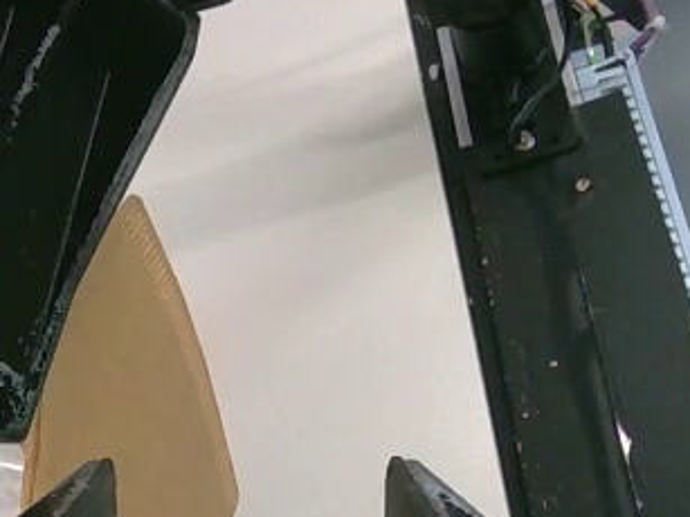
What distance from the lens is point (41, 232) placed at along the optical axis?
14.8 cm

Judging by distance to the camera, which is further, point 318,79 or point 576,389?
point 318,79

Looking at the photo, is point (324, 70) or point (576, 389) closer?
point (576, 389)

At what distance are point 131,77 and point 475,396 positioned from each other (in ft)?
1.471

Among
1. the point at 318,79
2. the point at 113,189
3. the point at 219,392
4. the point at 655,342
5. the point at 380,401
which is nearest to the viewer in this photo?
the point at 113,189

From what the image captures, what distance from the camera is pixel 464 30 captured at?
63.0 centimetres

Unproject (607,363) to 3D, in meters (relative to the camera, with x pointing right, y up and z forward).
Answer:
(0.161, -0.065, 0.552)

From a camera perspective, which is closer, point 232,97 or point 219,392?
point 219,392

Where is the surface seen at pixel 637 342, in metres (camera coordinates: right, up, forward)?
(0.178, -0.053, 0.553)

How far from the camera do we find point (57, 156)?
0.490ft

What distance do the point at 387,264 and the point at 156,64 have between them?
49.2 centimetres

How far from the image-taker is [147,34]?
155 millimetres

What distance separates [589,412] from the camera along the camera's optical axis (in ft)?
1.774

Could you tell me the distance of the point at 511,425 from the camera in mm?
555

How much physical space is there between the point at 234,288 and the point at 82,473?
1.785 feet

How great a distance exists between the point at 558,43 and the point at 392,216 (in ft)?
0.549

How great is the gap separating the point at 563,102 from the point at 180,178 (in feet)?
1.020

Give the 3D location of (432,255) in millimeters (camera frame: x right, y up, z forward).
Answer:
(61, 1, 634)

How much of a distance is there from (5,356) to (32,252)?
0.060ft

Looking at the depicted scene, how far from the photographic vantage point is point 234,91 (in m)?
0.783

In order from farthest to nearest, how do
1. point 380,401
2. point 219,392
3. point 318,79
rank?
point 318,79
point 219,392
point 380,401

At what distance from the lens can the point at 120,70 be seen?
156mm

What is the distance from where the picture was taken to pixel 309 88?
0.754 meters
